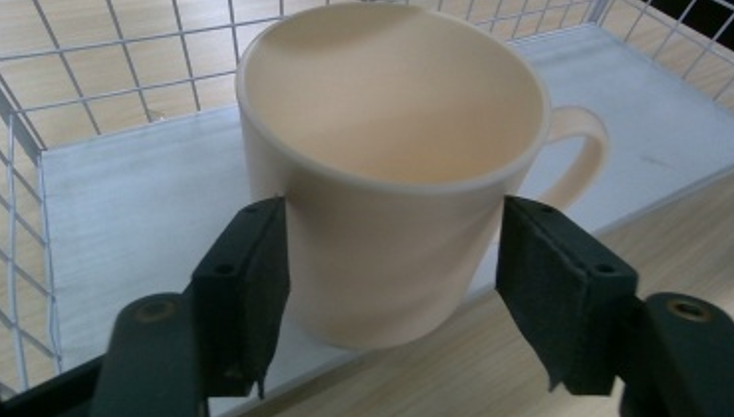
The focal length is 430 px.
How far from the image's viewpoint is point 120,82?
262mm

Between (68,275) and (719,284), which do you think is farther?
(719,284)

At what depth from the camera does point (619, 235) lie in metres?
0.231

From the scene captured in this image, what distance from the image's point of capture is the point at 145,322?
0.062 m

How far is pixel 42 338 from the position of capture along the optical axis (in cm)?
16.2

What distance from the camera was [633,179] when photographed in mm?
234

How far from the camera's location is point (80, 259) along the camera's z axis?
0.553ft

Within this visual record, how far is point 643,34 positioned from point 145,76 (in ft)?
1.312

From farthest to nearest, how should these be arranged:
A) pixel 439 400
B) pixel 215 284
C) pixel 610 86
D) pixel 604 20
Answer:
1. pixel 604 20
2. pixel 610 86
3. pixel 439 400
4. pixel 215 284

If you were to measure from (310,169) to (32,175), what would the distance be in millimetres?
200

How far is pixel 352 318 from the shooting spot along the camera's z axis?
0.443 ft

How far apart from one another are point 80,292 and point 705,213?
31.5 centimetres

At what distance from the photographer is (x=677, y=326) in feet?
0.209

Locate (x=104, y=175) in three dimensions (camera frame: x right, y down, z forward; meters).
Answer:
(-0.123, -0.015, 0.196)

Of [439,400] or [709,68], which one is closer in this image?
[439,400]

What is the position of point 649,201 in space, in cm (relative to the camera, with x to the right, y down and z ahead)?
(14.5, -0.4, 22.5)

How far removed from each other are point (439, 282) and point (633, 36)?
36.3cm

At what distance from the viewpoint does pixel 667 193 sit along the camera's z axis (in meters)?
0.231

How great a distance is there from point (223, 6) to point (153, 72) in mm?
98

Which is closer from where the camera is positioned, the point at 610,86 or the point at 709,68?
the point at 610,86

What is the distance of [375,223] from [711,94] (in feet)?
1.182

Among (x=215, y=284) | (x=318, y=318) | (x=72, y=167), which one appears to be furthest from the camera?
(x=72, y=167)

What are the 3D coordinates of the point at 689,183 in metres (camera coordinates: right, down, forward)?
(0.175, -0.014, 0.237)
